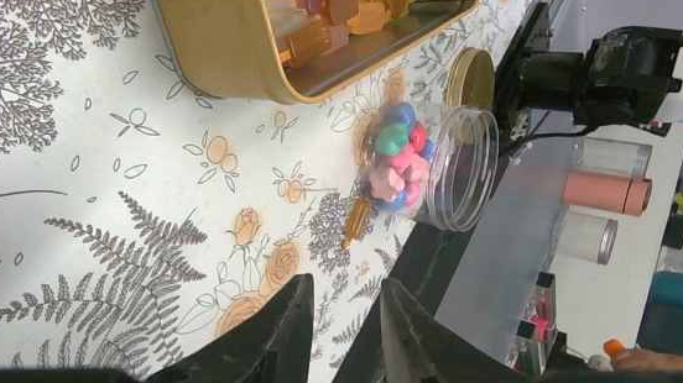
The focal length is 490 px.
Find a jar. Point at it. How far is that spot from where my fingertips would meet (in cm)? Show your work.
Where the fingertips would meet: at (345, 288), depth ≈ 14.9 cm
Jar: at (429, 153), depth ≈ 29.8 cm
Ahead = object depth - fingertip depth = 29.8 - 14.9 = 14.9 cm
Right of the fingertips ≈ 5.0 cm
Down from the fingertips ≈ -6.4 cm
Total distance = √(ahead² + right² + down²) = √(14.9² + 5.0² + (-6.4)²) = 17.0 cm
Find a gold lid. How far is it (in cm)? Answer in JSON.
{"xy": [472, 82], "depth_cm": 41.5}
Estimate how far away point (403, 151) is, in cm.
31.2
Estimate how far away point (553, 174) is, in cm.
80.1
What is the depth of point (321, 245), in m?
0.30
